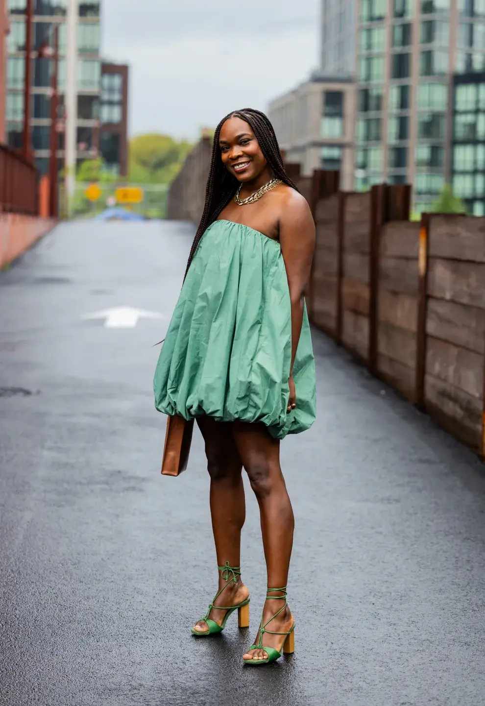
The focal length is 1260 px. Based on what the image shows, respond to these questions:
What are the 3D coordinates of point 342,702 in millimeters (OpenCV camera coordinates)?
(324, 1138, 4094)

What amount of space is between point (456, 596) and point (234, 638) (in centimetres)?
108

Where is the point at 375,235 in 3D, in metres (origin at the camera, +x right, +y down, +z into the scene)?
(1.28, -1.12, 12.07)

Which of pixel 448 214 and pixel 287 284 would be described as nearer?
pixel 287 284

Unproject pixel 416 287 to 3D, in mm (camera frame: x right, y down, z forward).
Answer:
(1442, -544, 10422)

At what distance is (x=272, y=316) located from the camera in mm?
4422

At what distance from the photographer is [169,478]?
7.78 metres

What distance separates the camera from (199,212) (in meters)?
42.5

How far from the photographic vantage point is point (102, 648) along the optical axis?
181 inches

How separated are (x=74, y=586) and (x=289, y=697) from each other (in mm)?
1538

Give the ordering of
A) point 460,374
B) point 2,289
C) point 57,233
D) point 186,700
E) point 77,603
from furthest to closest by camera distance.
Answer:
point 57,233 > point 2,289 > point 460,374 > point 77,603 > point 186,700

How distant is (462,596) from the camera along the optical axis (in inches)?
209

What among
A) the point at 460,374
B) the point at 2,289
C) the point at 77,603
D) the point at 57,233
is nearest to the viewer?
the point at 77,603

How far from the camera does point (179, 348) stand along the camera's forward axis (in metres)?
4.58

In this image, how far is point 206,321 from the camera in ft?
14.8

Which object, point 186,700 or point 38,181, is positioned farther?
point 38,181

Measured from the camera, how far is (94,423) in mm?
9656

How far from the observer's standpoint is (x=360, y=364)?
42.5 feet

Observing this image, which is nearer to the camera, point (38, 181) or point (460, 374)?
point (460, 374)

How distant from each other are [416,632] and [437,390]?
4892mm

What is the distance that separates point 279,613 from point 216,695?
1.56ft

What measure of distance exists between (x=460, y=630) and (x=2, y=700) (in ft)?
5.92

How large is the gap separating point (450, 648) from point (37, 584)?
1828 mm
